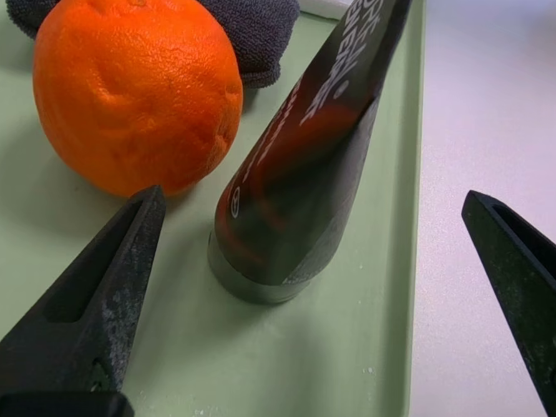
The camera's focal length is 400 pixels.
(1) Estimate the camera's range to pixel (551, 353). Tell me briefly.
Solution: About 3.2 in.
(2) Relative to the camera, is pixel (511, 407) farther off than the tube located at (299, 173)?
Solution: yes
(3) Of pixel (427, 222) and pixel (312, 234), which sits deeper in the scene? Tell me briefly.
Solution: It would be pixel (427, 222).
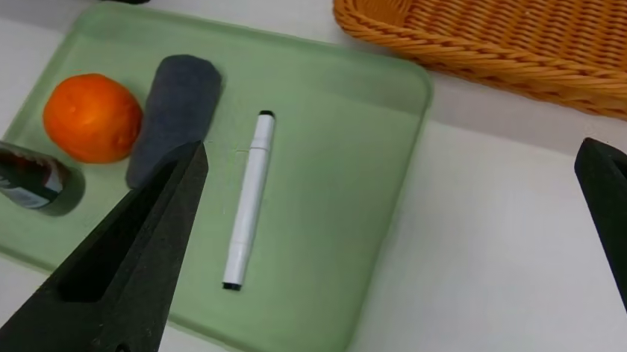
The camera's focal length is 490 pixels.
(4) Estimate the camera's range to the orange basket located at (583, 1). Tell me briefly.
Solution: About 15.7 in.
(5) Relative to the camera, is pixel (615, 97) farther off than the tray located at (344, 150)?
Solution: no
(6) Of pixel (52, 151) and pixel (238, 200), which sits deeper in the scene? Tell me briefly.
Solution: It would be pixel (52, 151).
